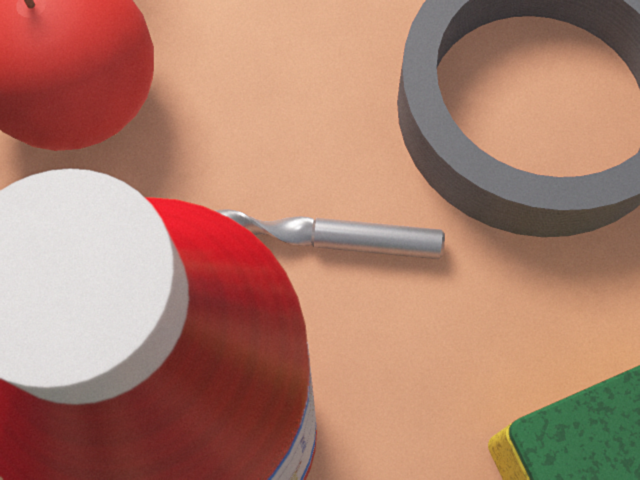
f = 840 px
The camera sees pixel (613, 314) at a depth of 27.2 centimeters.
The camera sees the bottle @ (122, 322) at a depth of 10.8 centimeters.
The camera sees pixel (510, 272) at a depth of 27.7 centimeters.
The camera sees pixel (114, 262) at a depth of 11.1 centimeters.
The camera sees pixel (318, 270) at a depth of 27.8 centimeters.
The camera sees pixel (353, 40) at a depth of 30.9 centimeters.
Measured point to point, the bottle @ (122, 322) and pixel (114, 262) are 0.8 centimeters apart.
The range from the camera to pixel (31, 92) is 25.0 centimeters.
